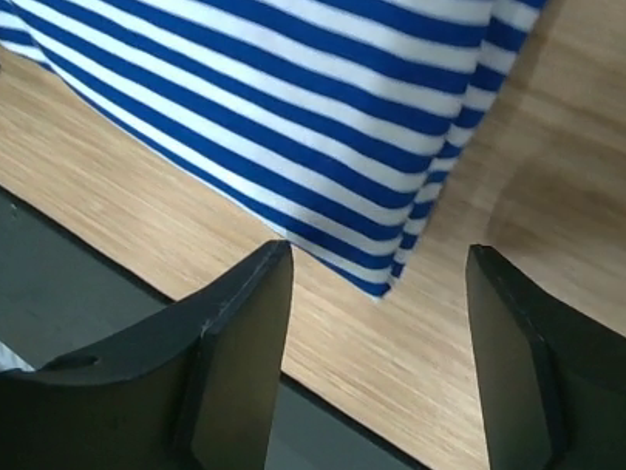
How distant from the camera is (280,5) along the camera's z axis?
0.426 ft

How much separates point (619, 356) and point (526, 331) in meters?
0.014

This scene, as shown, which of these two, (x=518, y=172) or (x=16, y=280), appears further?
(x=16, y=280)

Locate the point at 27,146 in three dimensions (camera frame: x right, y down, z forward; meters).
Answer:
(-0.114, -0.036, 0.256)

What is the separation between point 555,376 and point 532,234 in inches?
3.01

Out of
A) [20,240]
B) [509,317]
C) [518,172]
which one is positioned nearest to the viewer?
[509,317]

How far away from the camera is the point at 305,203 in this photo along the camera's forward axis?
15.6 cm

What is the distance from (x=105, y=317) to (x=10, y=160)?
0.078 meters

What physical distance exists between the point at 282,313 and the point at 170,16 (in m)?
0.077

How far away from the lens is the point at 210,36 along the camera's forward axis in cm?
14.5

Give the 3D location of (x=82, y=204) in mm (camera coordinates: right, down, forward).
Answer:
(-90, -13, 252)

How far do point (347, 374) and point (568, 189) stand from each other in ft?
0.343

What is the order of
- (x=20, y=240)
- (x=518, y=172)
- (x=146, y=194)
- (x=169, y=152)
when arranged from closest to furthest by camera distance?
(x=518, y=172) < (x=169, y=152) < (x=146, y=194) < (x=20, y=240)

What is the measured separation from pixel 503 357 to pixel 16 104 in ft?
0.720

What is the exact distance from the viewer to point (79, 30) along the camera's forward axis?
171 millimetres

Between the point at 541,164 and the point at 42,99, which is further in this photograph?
the point at 42,99

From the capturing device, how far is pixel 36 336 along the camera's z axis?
32.4 cm

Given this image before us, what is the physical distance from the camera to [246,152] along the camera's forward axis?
0.159 m

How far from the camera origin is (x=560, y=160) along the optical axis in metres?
0.128

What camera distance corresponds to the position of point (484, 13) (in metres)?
0.110

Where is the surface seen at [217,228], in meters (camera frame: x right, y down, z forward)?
(-0.032, -0.003, 0.209)

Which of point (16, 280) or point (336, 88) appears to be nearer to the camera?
point (336, 88)

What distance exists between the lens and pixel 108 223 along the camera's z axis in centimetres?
24.8
